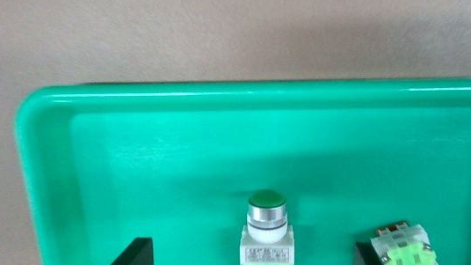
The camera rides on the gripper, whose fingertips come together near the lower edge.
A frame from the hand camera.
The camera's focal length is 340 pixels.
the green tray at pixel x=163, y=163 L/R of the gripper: Left
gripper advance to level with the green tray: 0.082 metres
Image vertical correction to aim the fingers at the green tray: Up
